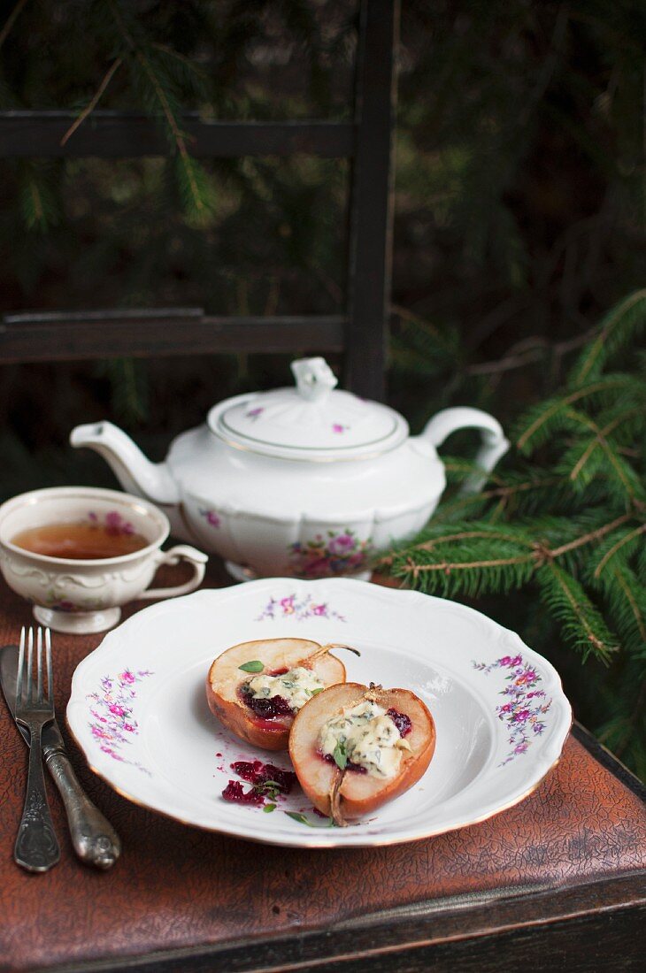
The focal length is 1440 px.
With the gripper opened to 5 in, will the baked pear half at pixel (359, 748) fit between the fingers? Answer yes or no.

Yes.

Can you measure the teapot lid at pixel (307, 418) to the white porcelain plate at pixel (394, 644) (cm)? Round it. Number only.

16

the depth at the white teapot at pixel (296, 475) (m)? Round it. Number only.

0.85

